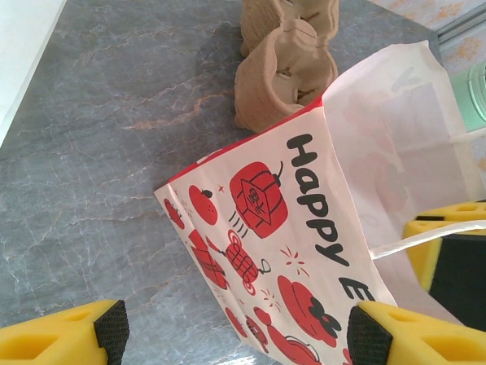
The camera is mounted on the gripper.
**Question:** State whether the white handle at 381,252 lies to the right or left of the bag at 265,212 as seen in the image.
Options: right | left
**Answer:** right

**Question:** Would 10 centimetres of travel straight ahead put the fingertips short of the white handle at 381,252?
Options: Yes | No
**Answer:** No

